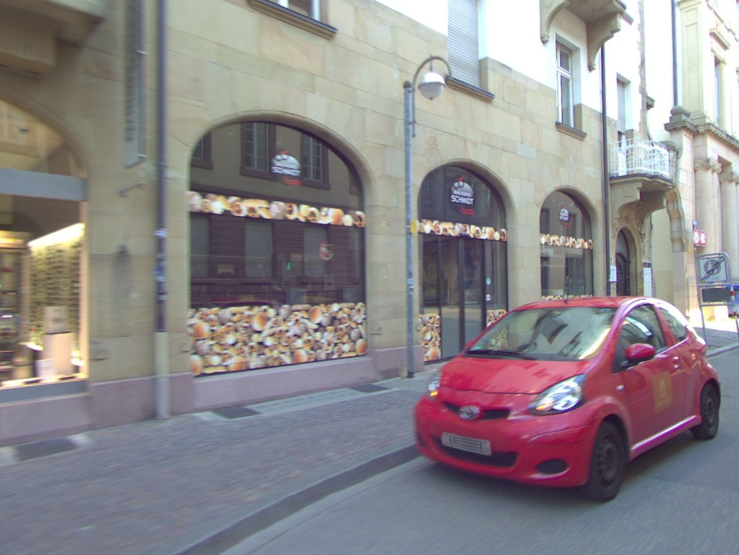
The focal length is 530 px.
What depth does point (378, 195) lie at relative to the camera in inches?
331

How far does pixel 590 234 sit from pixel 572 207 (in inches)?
34.6

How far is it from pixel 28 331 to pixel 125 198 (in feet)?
5.70

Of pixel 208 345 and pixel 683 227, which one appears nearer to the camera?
pixel 208 345

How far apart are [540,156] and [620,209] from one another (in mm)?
4040

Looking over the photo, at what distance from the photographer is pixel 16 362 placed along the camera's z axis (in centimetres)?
558

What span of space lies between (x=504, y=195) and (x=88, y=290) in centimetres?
826

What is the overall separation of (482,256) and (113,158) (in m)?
7.20

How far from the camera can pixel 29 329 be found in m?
5.70

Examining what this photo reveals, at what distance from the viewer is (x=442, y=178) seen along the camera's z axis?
1188cm

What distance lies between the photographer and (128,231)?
578 cm

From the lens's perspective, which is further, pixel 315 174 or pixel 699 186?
pixel 699 186

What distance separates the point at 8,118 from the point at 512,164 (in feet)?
28.7

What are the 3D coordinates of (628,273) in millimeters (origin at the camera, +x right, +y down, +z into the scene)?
(7629, -112, 15835)

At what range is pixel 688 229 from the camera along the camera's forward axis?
1980cm

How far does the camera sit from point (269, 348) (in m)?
7.24

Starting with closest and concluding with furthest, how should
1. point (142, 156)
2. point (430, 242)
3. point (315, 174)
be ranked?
point (142, 156) → point (315, 174) → point (430, 242)

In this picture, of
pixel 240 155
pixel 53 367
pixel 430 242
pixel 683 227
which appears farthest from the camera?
pixel 683 227

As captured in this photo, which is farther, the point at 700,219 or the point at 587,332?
the point at 700,219

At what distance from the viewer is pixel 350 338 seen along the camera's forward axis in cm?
824

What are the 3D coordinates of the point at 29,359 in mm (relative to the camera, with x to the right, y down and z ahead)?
(-3698, 858, 5698)

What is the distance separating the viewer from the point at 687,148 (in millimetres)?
20093

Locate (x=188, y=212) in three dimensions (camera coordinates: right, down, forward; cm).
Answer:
(-221, -76, 643)
